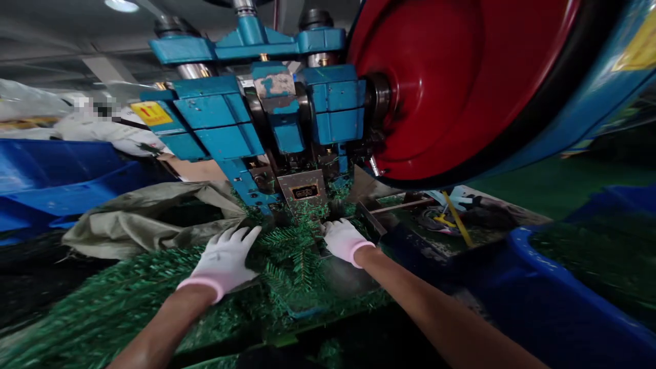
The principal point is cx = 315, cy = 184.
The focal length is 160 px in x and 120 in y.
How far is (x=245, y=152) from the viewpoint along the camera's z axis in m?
0.183

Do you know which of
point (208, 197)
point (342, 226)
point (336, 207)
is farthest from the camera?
point (208, 197)

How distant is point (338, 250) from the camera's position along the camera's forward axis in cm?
35.2

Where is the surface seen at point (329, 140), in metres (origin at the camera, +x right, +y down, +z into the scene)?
(0.018, -0.073, 0.201)

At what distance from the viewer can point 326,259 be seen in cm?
41.7

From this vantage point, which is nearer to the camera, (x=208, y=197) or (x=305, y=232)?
(x=305, y=232)

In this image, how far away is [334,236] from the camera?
375mm

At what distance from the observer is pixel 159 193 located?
29.55 inches

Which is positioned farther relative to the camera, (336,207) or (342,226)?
(336,207)

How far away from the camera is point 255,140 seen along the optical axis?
7.25 inches

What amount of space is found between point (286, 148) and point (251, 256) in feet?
1.060

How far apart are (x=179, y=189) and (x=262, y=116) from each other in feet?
2.785

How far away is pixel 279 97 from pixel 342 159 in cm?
16.2

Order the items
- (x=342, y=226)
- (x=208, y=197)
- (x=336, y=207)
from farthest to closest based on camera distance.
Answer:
(x=208, y=197)
(x=336, y=207)
(x=342, y=226)

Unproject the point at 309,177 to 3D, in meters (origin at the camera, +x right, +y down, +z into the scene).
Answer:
(-0.008, -0.016, 0.250)

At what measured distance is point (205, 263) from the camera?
0.291m

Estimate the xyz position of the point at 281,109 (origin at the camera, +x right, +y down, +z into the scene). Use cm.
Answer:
(-3.6, -10.5, 17.1)

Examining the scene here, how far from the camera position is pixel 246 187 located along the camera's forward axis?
11.19 inches

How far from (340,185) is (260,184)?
150mm

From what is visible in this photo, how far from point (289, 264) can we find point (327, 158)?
364 millimetres

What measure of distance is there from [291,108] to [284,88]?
0.023 metres

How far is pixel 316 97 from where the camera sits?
0.170 m
